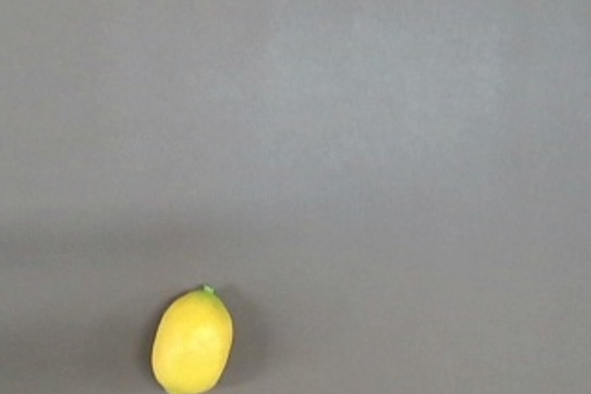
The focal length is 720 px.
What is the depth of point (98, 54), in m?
0.581
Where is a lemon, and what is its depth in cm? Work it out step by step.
Pixel: (192, 343)
Edge pixels: (155, 329), (230, 354)
Span in pixels = √((230 - 155)² + (354 - 329)²) = 79 px
Physical span ≈ 6.3 cm
Distance from the camera = focal length · physical span / span in pixels = 720 · 6.3 / 79 = 57.4 cm
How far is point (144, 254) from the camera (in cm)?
60.2
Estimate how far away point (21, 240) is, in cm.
59.7
